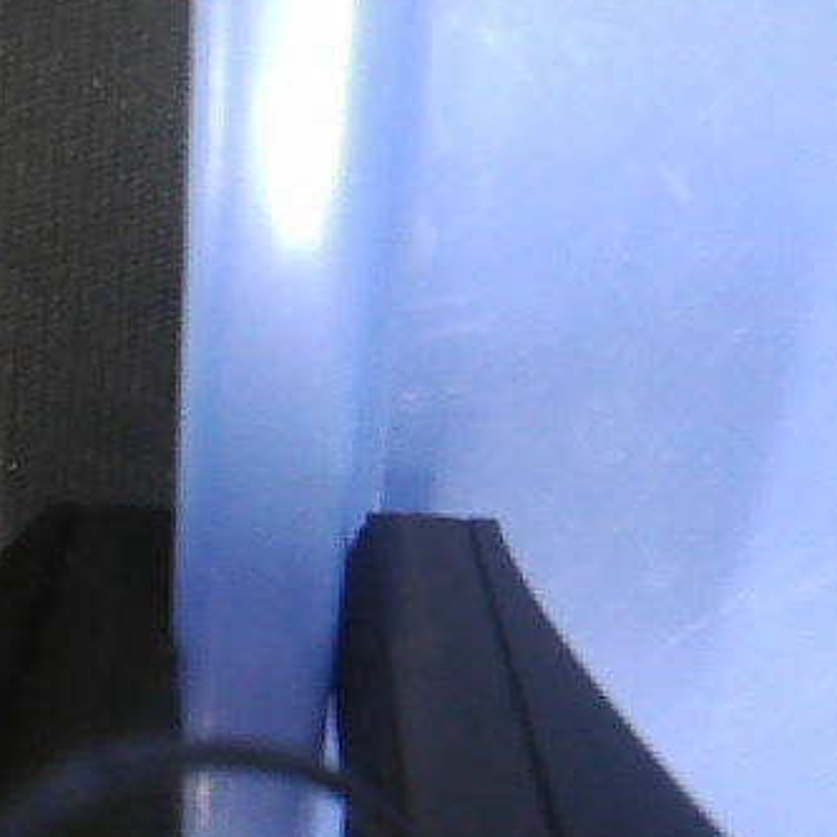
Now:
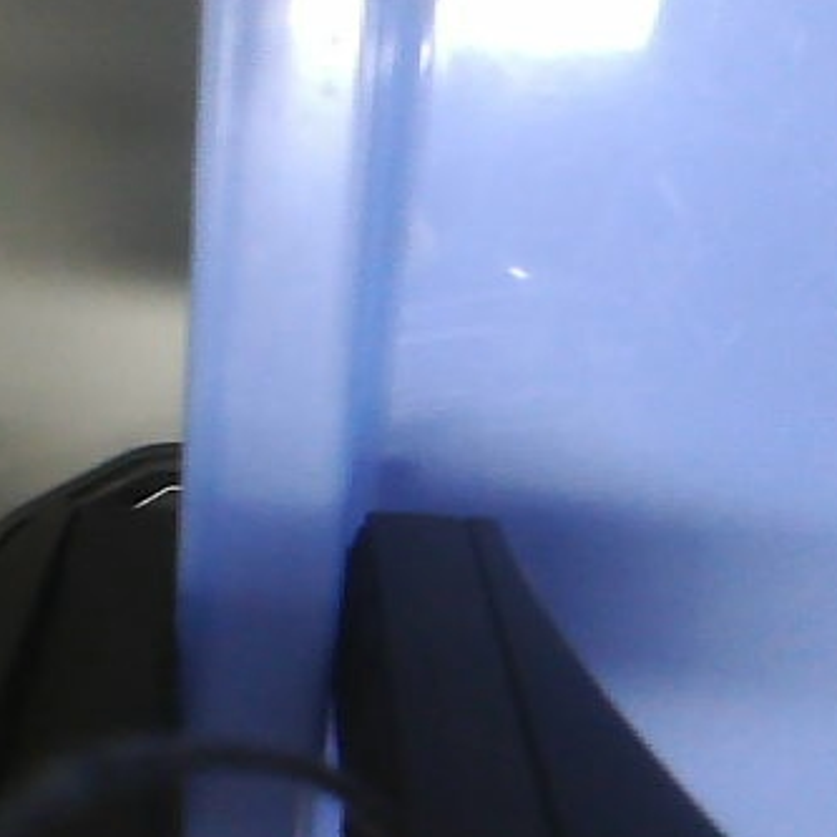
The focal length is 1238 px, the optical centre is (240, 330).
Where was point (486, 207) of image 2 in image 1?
[487, 204]
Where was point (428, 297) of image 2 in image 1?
[428, 296]
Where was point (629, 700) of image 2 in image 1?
[632, 700]
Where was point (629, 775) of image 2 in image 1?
on the gripper
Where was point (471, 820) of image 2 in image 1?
on the gripper
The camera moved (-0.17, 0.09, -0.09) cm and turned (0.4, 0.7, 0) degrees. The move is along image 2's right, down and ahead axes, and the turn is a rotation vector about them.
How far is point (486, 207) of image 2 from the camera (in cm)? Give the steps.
Match in image 1: (487, 204)
Lens distortion: small
Corrected for the turn = (487, 204) rotated by (-0.4, -0.7, 0) degrees = (471, 213)
Shift in x = 471 - 486 = -15 px
Pixels from centre = 471 - 240 = 231 px
Depth = (focal length · move right - pixels from centre · move ahead) / shift = (1238 · (-0.17) - 231 · (-0.09)) / (-15) = (-210.46 - (-20.79)) / (-15) = -189.67 / (-15) = 12.6 cm
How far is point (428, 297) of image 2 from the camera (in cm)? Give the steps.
Match in image 1: (428, 296)
Lens distortion: small
Corrected for the turn = (428, 296) rotated by (-0.4, -0.7, 0) degrees = (413, 305)
Shift in x = 413 - 428 = -15 px
Pixels from centre = 413 - 240 = 173 px
Depth = (focal length · move right - pixels from centre · move ahead) / shift = (1238 · (-0.17) - 173 · (-0.09)) / (-15) = (-210.46 - (-15.57)) / (-15) = -194.89 / (-15) = 13.0 cm
